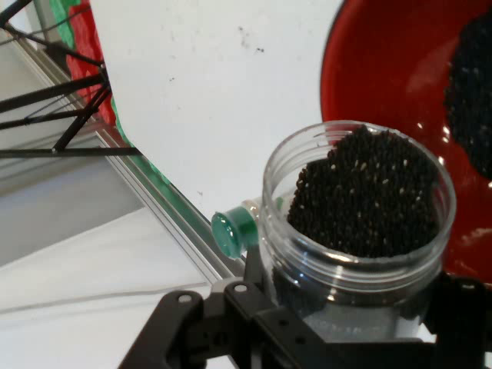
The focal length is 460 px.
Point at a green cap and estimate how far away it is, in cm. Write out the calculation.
Position in the image: (234, 230)
Edge pixels: (228, 210), (242, 252)
Size in pixels = √((242 − 228)² + (252 − 210)²) = 44 px
Actual size ≈ 3.3 cm
Depth = focal length × actual size / size in pixels = 460 × 3.3 / 44 = 34.5 cm
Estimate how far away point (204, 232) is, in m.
0.843
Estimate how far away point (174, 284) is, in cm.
85.1
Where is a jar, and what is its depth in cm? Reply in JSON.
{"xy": [350, 297], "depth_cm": 13.5}
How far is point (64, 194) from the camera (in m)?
1.088
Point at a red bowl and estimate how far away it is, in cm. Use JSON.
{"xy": [390, 48], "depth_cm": 24.4}
